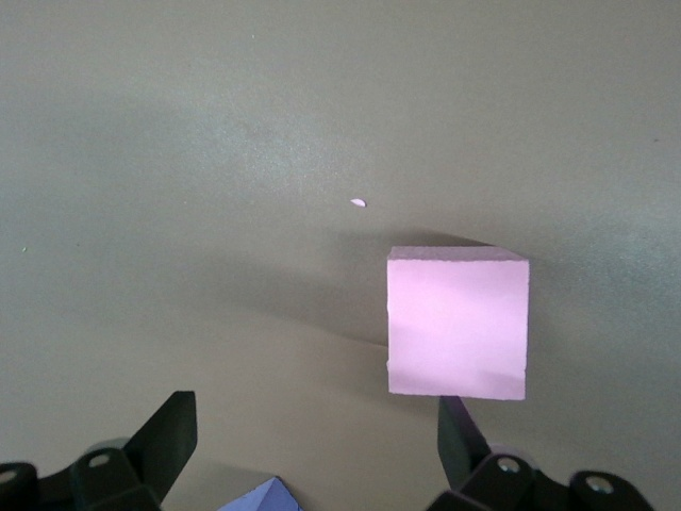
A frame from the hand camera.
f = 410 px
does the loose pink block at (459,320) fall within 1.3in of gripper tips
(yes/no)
no
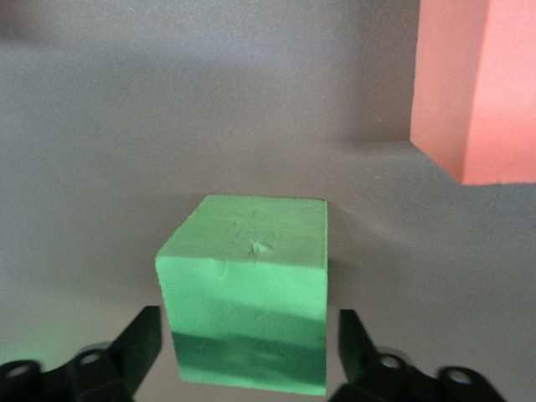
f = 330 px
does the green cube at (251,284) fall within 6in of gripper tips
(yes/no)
yes
